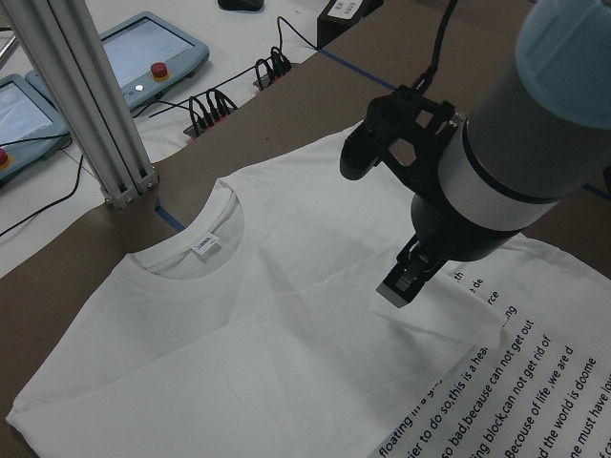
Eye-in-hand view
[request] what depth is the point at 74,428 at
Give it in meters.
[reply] ~0.420 m
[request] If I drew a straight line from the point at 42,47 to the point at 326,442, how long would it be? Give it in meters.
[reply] ~0.445 m
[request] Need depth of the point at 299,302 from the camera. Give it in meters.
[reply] ~0.496 m
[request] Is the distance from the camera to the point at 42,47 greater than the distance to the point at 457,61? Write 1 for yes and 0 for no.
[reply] 0
